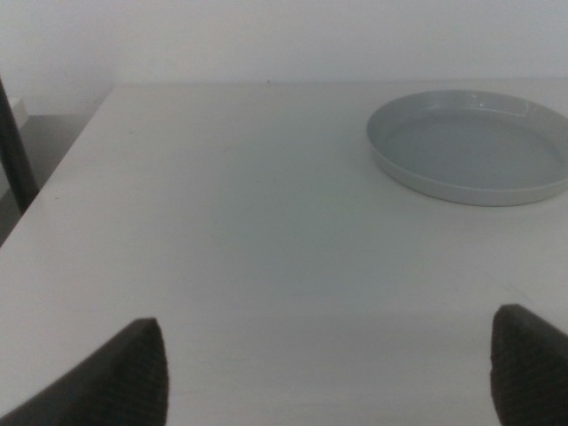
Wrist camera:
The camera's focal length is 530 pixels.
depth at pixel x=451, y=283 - 33.0 cm.
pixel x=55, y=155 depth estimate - 69.9 cm.
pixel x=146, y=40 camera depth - 60.6 cm.
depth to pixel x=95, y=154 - 49.6 cm.
